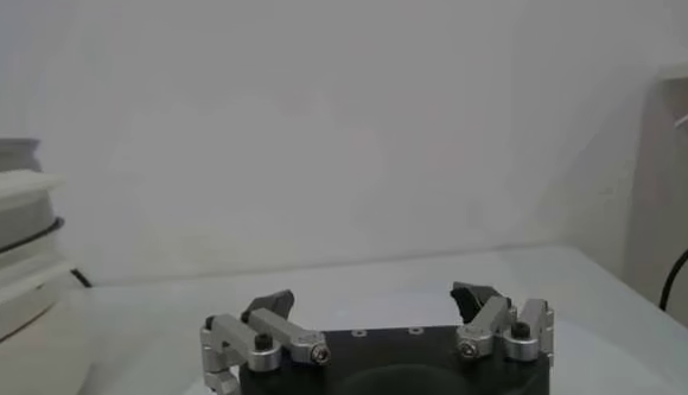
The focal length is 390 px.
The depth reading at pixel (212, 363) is 179 millimeters.
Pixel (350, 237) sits 557 millimeters from the camera.
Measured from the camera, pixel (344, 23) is 479 millimeters away.
